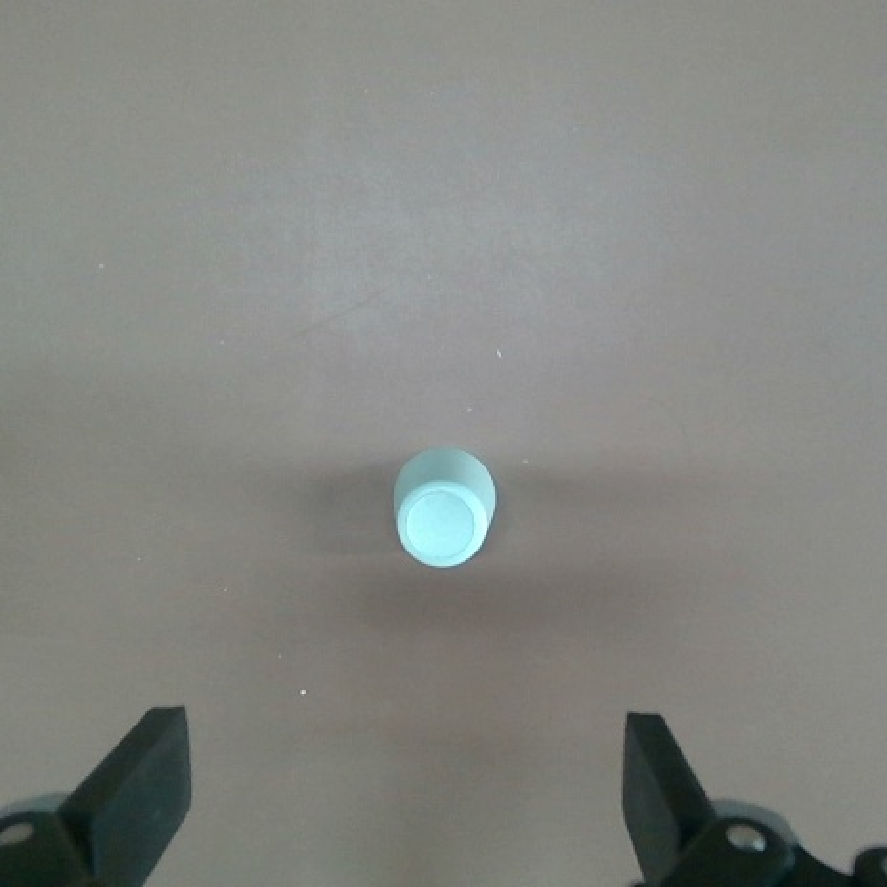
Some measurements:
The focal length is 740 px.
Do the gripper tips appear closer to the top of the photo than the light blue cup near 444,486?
no
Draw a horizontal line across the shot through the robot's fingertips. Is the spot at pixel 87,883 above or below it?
below
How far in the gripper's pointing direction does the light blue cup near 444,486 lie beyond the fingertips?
29.8 cm
